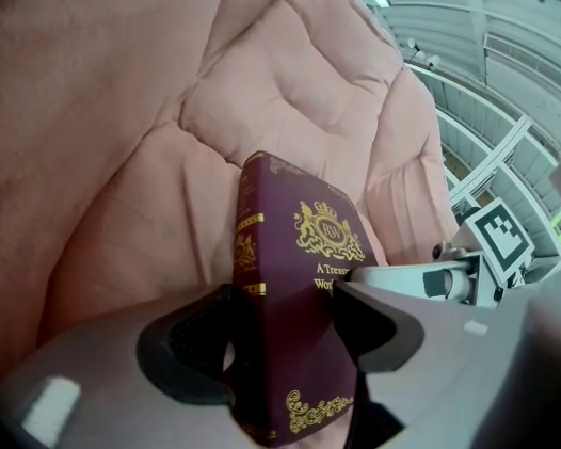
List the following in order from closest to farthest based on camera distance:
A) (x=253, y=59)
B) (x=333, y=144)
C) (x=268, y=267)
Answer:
(x=268, y=267) < (x=253, y=59) < (x=333, y=144)

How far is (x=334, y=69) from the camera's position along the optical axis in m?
0.238

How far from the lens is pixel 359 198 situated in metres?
0.319

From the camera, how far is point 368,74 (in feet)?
0.800

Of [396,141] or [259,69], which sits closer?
[259,69]

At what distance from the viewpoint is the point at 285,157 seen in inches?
8.59

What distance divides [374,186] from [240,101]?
30.7 cm

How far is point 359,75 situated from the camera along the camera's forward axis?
0.808 ft

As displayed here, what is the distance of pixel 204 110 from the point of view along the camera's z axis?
14.1 cm

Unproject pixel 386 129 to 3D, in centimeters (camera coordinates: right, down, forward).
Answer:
(25.3, -21.9, 29.9)

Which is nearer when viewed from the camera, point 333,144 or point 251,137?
point 251,137

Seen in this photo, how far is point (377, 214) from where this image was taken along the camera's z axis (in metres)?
0.288

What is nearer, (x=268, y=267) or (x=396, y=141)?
(x=268, y=267)

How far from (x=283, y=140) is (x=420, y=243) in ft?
0.905

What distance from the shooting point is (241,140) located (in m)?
0.177

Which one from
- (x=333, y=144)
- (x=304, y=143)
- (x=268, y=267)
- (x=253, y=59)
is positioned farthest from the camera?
(x=333, y=144)

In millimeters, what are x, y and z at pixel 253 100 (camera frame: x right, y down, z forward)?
(-35, -157, 169)

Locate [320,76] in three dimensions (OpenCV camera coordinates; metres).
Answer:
(0.075, -0.274, 0.221)

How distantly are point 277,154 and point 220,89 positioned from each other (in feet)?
0.367

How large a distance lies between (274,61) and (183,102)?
0.151 meters

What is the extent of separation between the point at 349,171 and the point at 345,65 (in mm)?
237

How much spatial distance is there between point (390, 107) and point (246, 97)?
1.220ft

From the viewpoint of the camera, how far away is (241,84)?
0.153 metres
